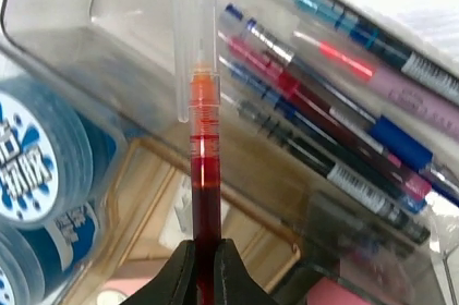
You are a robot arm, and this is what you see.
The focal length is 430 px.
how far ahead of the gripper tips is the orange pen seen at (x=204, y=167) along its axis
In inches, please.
Approx. 0.5 in.
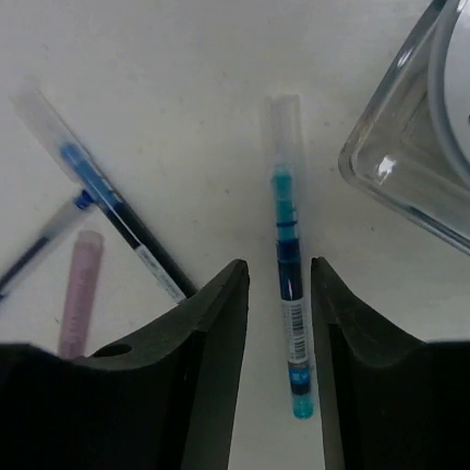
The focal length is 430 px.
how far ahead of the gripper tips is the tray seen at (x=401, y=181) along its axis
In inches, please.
Approx. 1.3 in.
